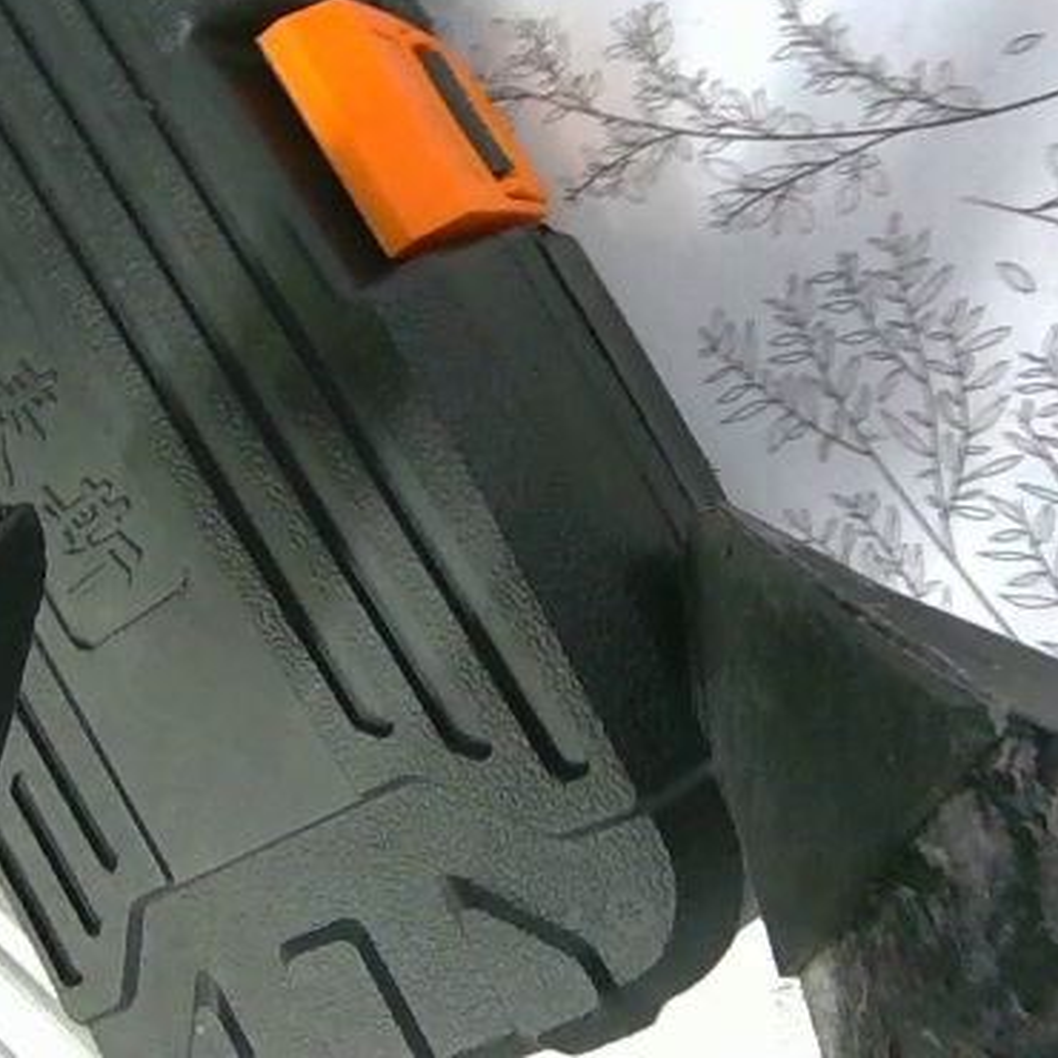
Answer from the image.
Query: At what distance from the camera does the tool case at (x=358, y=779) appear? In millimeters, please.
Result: About 154 mm from the camera.
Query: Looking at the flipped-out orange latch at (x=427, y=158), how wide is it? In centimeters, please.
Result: The flipped-out orange latch at (x=427, y=158): about 4 cm.
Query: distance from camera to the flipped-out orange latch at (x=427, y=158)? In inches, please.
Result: Around 6 in.
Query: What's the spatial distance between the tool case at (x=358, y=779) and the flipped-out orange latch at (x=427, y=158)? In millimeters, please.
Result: Roughly 85 mm in a straight line.
